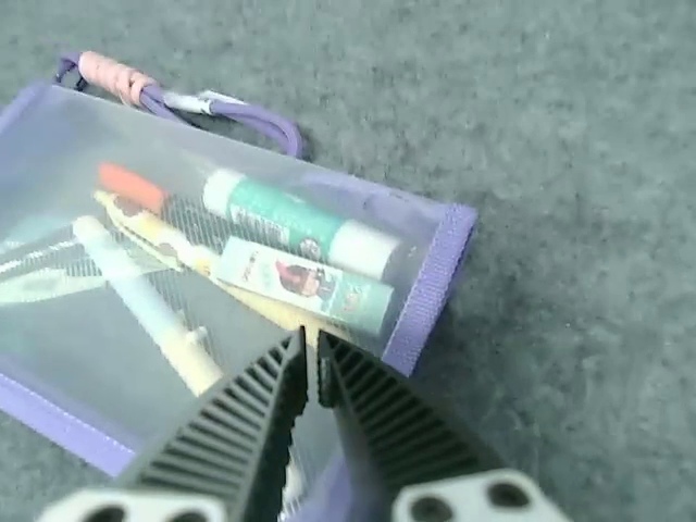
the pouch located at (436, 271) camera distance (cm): 15.5
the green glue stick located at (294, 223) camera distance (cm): 17.9
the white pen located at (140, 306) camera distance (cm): 19.0
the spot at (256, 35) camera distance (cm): 26.2
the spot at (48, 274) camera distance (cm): 20.3
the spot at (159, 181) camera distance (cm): 20.8
